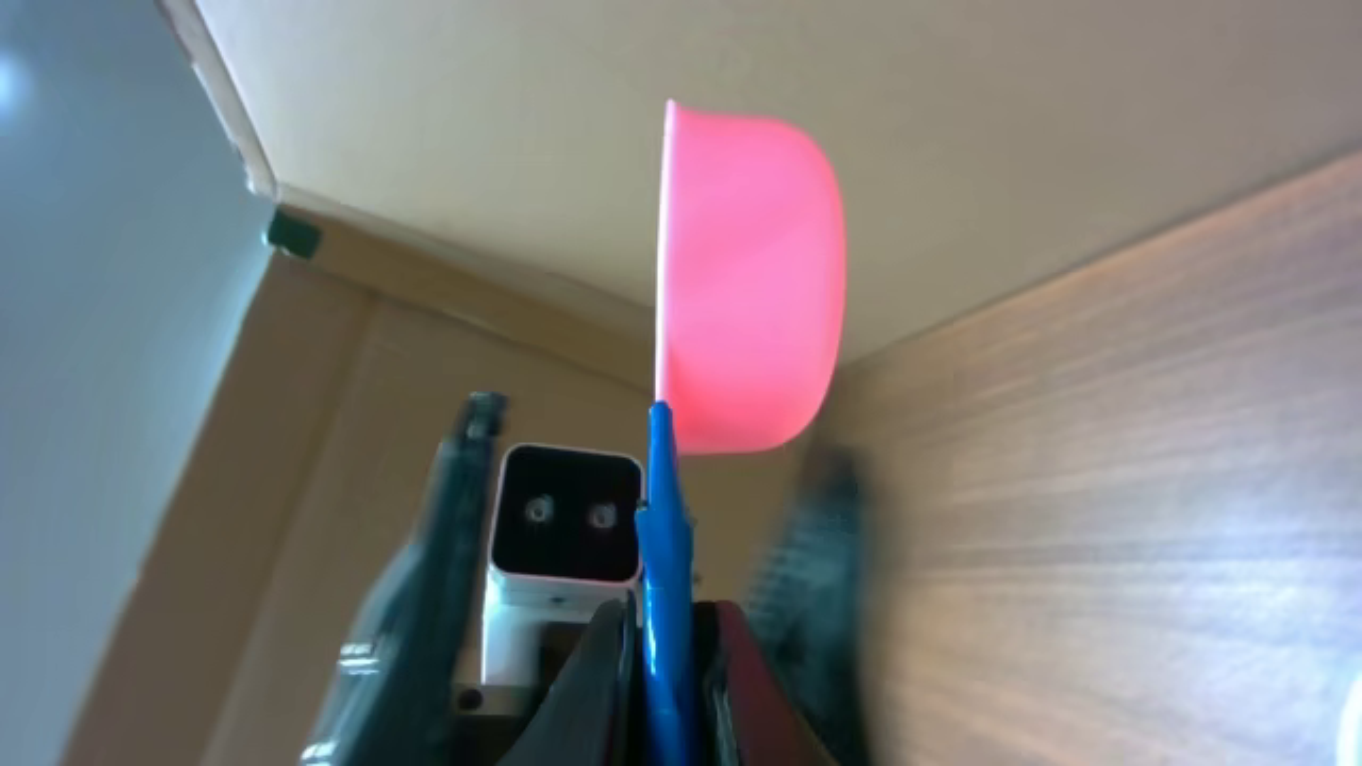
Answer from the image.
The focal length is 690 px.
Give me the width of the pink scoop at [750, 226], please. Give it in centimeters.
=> 3.4 cm
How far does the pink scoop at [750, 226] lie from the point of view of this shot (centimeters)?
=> 12.2 cm
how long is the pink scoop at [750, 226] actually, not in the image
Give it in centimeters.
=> 6.3 cm
